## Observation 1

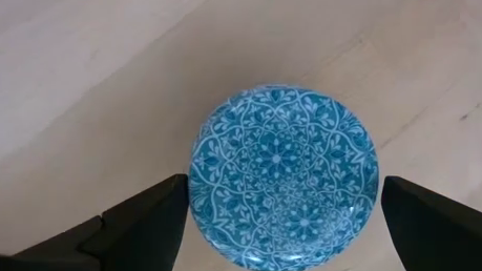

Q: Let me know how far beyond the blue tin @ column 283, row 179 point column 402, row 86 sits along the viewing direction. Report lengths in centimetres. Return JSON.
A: {"result_cm": 3.6}
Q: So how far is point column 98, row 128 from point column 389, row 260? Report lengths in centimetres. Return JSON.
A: {"result_cm": 14.4}
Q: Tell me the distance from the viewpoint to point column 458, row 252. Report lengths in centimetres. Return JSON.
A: {"result_cm": 7.1}
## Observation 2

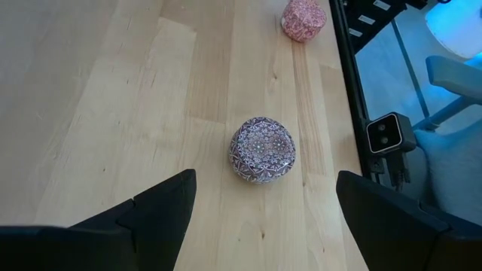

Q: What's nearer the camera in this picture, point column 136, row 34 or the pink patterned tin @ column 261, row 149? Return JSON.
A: {"result": "pink patterned tin @ column 261, row 149"}
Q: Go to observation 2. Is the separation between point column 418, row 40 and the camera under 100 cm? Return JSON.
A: {"result": false}
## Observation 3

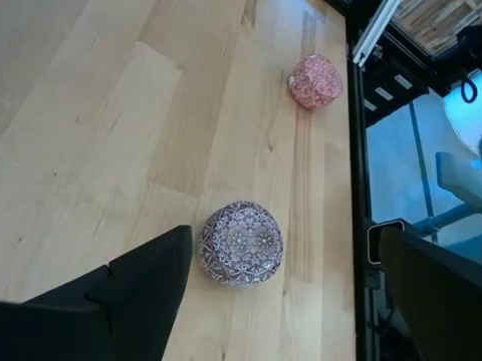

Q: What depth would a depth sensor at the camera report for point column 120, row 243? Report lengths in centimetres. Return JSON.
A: {"result_cm": 23.2}
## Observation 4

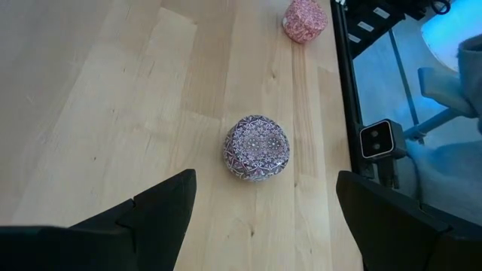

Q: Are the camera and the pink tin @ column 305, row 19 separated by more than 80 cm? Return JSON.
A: {"result": false}
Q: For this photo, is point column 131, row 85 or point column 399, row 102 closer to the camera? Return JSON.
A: {"result": "point column 131, row 85"}
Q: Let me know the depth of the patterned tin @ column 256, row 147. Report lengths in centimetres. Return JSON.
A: {"result_cm": 23.1}
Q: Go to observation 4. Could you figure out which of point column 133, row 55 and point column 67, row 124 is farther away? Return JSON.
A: {"result": "point column 133, row 55"}
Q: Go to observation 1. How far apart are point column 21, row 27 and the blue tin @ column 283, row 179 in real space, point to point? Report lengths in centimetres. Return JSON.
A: {"result_cm": 10.8}
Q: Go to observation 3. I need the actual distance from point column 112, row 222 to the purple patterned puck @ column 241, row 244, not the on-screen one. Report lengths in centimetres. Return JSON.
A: {"result_cm": 9.3}
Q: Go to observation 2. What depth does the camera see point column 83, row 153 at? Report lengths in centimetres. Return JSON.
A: {"result_cm": 21.0}
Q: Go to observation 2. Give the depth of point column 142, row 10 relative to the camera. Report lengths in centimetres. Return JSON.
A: {"result_cm": 29.8}
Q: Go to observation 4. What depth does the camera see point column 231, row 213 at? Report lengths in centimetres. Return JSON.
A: {"result_cm": 23.8}
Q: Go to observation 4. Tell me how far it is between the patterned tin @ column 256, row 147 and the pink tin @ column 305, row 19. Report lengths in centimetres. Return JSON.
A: {"result_cm": 22.7}
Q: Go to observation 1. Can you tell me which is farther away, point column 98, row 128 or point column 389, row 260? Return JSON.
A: {"result": "point column 389, row 260"}
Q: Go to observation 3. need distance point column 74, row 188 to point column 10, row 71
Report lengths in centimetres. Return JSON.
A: {"result_cm": 9.7}
